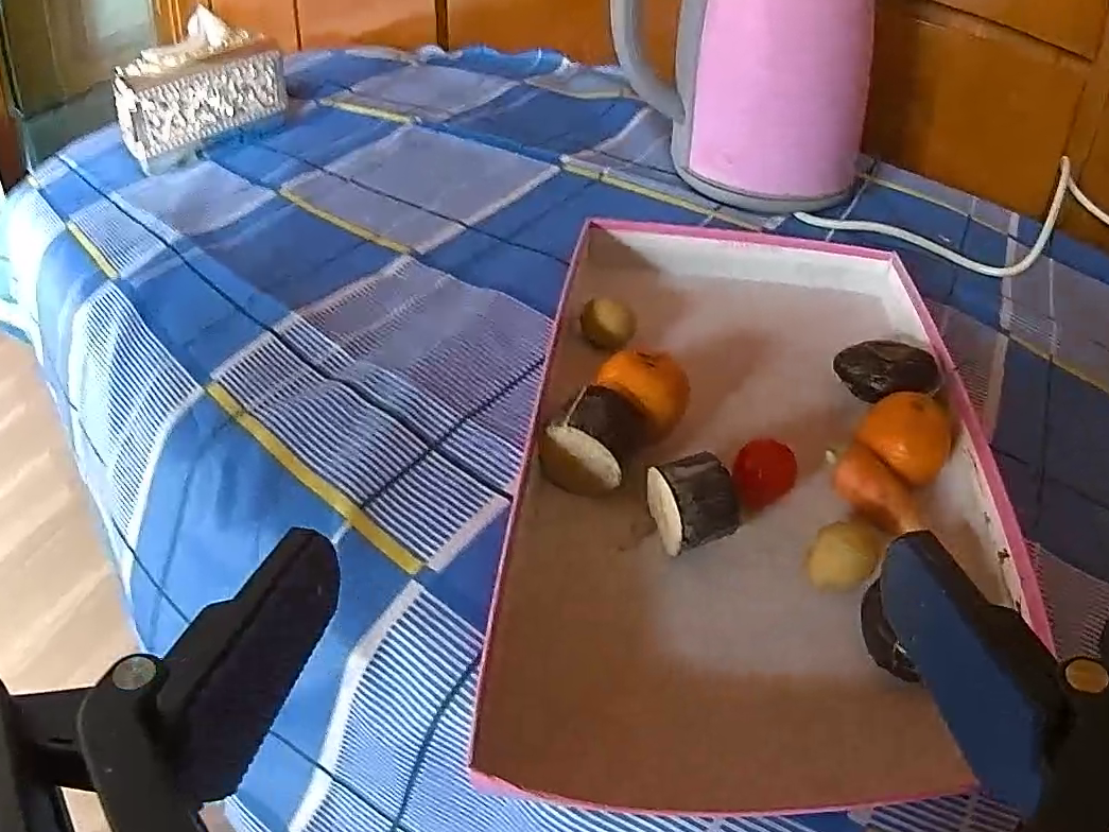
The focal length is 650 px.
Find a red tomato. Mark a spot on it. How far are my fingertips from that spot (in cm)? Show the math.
Where the fingertips would meet: at (607, 510), depth: about 13.1 cm
Red tomato: at (765, 472), depth: about 24.3 cm
Ahead = object depth - fingertip depth = 24.3 - 13.1 = 11.2 cm
Right of the fingertips: about 6.1 cm
Down from the fingertips: about 1.6 cm
Straight-line distance = sqrt(ahead^2 + right^2 + down^2) = sqrt(11.2^2 + 6.1^2 + 1.6^2) = 12.9 cm
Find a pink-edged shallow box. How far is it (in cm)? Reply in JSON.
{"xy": [718, 663], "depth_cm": 19.8}
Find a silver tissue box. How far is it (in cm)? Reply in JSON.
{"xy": [200, 97], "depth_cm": 49.9}
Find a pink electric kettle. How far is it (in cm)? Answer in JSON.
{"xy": [751, 47], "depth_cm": 38.9}
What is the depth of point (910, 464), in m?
0.244
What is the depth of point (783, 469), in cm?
24.4
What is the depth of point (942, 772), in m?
0.161
